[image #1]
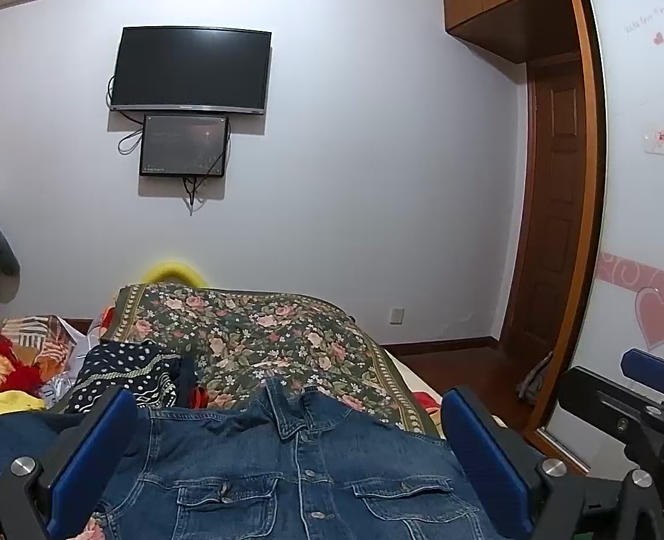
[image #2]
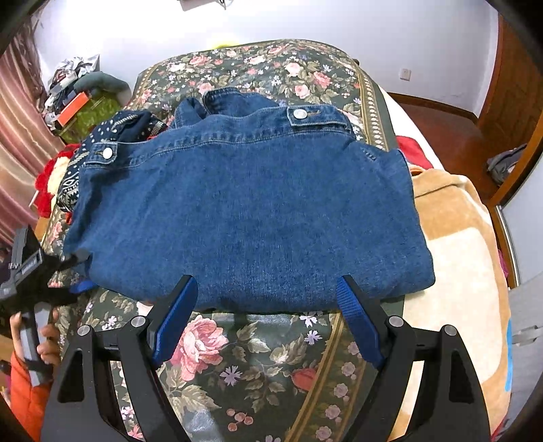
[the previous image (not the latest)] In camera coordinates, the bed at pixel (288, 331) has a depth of 35.8 in.
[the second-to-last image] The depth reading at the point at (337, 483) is 16.5 in.
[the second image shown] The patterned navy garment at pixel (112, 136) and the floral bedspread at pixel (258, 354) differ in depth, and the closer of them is the floral bedspread.
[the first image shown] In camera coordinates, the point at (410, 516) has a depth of 12.0 in.
